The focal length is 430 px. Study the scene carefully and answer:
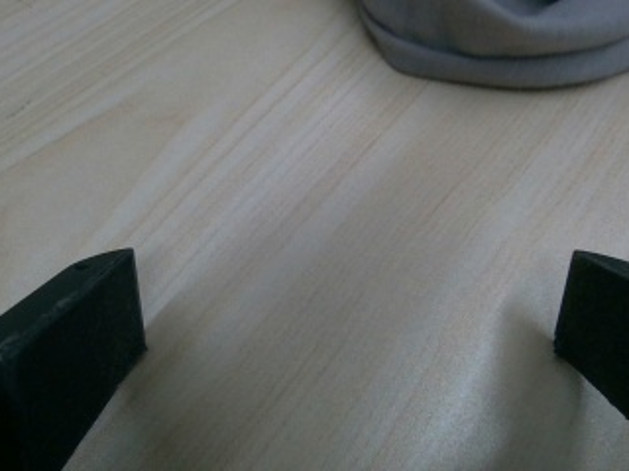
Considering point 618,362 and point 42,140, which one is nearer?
point 618,362

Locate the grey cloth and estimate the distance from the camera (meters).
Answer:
(525, 44), 0.120 meters

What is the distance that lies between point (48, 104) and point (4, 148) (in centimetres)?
1.8

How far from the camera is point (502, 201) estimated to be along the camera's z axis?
0.114 m

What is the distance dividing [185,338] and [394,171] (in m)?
0.069

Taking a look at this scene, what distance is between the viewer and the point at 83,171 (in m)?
0.116

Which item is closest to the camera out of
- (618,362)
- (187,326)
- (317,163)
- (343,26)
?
(618,362)

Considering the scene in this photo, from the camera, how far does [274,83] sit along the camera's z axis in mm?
132

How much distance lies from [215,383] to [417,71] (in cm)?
10.8

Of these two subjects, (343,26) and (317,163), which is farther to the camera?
(343,26)

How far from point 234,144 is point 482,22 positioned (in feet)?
0.253

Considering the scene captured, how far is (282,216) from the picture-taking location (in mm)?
111

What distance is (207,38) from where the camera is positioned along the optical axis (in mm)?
141

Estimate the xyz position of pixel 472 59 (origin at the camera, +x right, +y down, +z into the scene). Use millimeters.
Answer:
(48, -53, 128)

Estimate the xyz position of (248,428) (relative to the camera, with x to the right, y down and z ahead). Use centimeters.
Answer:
(-1.4, 4.0, 8.8)

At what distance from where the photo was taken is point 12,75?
0.434 feet

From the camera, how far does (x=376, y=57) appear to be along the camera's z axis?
13.8cm

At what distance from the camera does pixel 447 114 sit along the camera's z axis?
12.8cm
